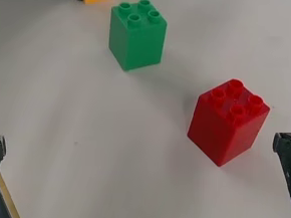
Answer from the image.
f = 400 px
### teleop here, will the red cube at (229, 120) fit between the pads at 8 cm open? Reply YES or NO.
YES

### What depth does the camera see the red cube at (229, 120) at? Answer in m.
0.224

